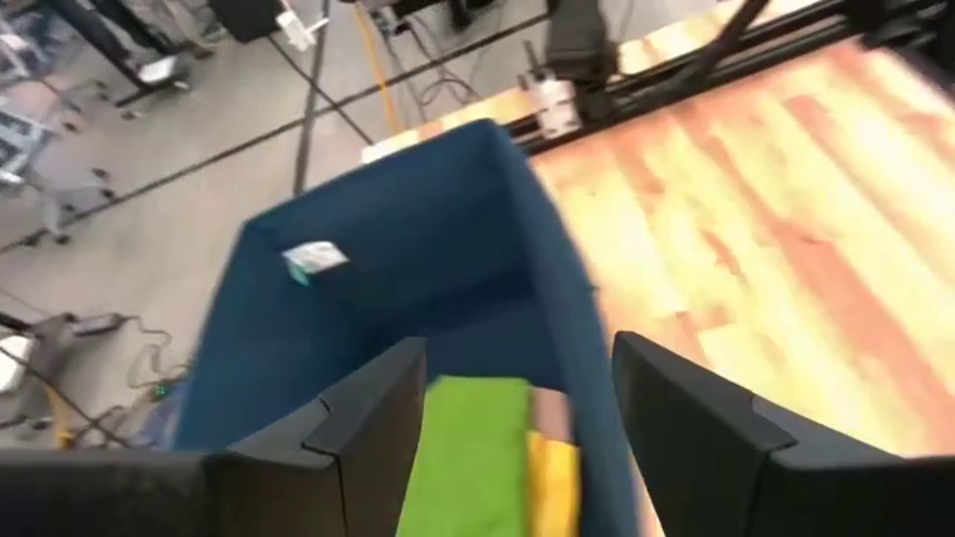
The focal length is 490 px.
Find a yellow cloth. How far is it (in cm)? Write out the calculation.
Pixel: (552, 454)
Opposite edges: (530, 484), (579, 484)
Span in pixels = 579 - 530 = 49 px
Physical span ~ 4.6 cm
Distance = focal length * physical span / span in pixels = 490 * 4.6 / 49 = 46.0 cm
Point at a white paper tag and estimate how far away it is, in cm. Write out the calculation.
Pixel: (314, 255)
Opposite edges: (293, 264), (338, 248)
Span in pixels = sqrt((338 - 293)**2 + (264 - 248)**2) = 48 px
Physical span ~ 5.2 cm
Distance = focal length * physical span / span in pixels = 490 * 5.2 / 48 = 53.1 cm
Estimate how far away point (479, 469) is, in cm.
44.3
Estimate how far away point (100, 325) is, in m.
2.553
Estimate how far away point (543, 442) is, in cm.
46.2
